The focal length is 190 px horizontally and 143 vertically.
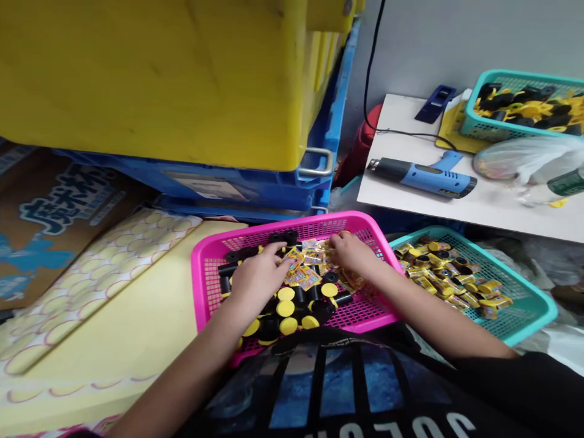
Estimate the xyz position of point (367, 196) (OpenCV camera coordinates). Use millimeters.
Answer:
(189, -76, 461)

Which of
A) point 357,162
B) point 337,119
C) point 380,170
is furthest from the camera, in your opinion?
point 357,162

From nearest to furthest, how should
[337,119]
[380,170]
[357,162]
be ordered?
[337,119] → [380,170] → [357,162]

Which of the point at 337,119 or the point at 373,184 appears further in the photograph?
the point at 373,184

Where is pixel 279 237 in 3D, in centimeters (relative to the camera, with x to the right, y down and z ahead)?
(-2.3, 4.9, 38.2)

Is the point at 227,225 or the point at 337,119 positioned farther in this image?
the point at 227,225

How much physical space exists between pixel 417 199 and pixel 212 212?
0.514 m

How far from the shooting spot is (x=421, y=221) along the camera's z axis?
1.796ft

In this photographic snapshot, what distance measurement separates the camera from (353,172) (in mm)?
753

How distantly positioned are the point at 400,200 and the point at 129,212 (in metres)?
0.770

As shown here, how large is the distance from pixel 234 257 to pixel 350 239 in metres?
0.243

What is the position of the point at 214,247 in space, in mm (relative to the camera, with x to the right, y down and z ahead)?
(-143, 70, 378)

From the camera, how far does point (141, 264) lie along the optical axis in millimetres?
417

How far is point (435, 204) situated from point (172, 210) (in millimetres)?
660

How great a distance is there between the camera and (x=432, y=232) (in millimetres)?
553

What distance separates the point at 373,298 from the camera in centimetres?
37.4

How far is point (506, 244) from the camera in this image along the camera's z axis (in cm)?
53.2

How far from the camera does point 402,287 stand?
27.4 cm

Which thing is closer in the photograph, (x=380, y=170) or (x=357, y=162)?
(x=380, y=170)

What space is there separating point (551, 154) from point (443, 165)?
0.192 m

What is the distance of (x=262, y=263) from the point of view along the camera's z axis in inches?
11.06

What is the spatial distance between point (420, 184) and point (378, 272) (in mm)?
307

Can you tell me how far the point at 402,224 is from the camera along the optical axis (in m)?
0.611
